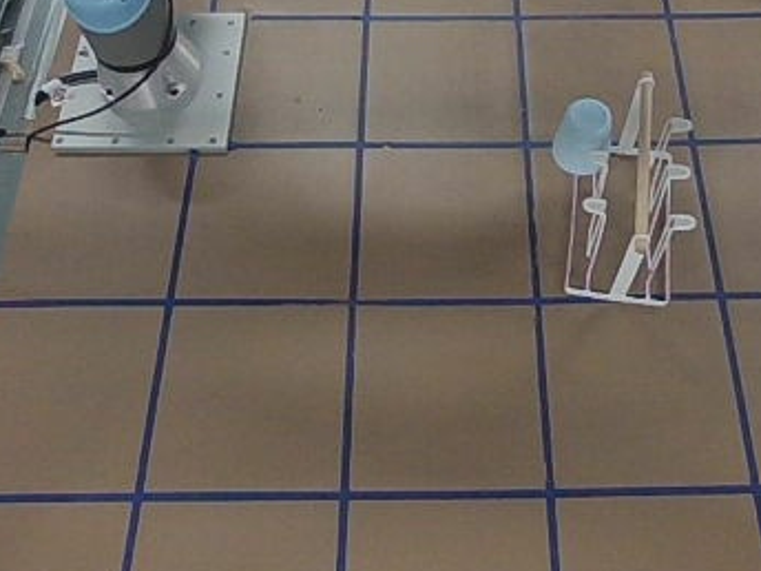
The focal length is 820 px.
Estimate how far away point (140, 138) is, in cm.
117.8
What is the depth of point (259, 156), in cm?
117.7
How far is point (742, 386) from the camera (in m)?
1.00
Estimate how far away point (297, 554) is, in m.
0.91
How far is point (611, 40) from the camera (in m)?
1.27
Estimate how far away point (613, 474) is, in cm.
95.4
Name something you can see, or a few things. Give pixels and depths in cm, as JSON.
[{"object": "white wire cup rack", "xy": [620, 211], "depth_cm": 111.6}]
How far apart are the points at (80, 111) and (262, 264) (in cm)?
36.9
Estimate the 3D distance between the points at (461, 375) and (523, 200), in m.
0.26
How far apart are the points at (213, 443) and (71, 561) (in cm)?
19.0
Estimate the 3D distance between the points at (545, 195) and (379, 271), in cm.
25.4
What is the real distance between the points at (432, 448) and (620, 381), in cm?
24.5
